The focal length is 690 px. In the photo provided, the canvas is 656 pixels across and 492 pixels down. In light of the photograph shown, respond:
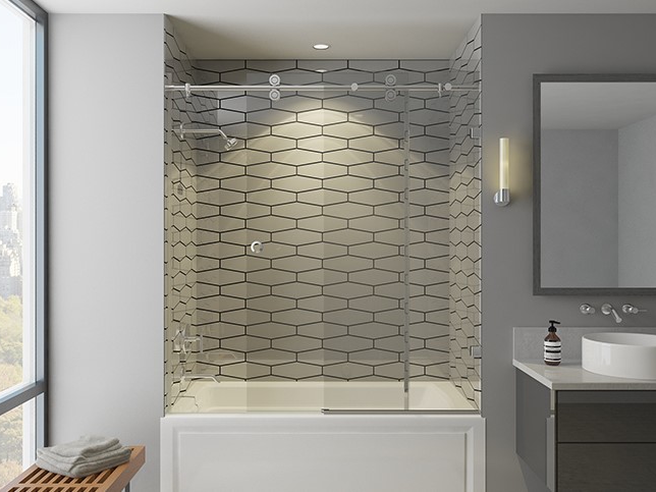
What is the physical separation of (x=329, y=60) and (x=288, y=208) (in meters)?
1.34

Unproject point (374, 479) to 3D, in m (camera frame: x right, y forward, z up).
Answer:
(0.23, 3.35, -1.13)

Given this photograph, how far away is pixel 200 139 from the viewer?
3526 millimetres

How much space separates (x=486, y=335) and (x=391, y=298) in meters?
0.50

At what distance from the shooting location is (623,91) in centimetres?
340

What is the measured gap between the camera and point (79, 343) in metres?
3.42

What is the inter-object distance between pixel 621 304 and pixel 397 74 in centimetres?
160

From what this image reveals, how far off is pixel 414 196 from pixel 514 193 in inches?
19.7

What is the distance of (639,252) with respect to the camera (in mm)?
3406

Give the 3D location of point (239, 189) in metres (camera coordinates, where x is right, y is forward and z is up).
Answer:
(-0.44, 3.46, 0.28)

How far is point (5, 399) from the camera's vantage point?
2999 millimetres

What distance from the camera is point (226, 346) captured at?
3.57 m

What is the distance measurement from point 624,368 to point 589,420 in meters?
0.28

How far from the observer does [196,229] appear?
3643 mm

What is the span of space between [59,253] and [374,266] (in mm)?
1566

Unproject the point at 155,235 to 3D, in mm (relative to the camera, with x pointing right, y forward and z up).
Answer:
(-854, 3402, 50)

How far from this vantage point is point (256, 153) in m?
3.44

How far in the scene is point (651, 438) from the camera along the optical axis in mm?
2909
